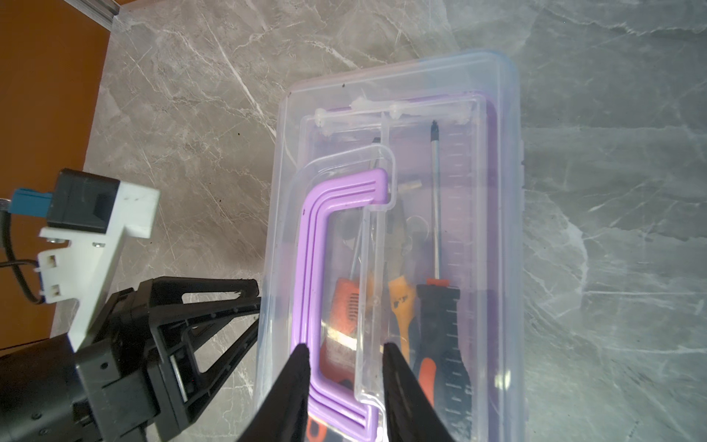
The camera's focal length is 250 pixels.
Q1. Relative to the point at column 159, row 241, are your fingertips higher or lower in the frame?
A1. lower

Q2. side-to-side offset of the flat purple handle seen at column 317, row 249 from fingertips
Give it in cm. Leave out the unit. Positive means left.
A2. 1.5

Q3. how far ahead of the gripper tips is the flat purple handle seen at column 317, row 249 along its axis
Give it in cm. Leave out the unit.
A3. 6.0

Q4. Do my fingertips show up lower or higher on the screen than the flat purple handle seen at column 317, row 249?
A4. lower

